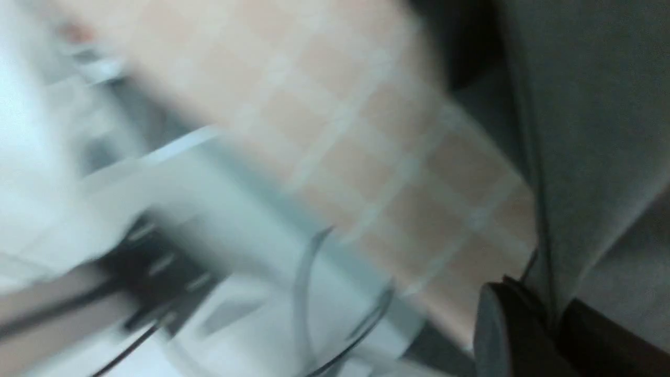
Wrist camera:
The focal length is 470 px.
Estimate depth: pixel 79,214. Give it in inches. -> about 14 in
how far away is pixel 316,302 from the camera in this shot
Give it in inches. -> about 13 in
Pixel 347,304: more than 22 in from the lens or not? Answer yes or no. -> no
the camera and pixel 12,193 less than 30 in apart? Answer yes or no. -> yes
How far from the camera would you say pixel 213,323 is (inches)? -> about 14 in
From this vantage point, how far off is pixel 313,346 (inches)? -> about 14 in
Work out how far pixel 24,246 is from the camera's viewpoint. Give it in inches. -> about 14 in
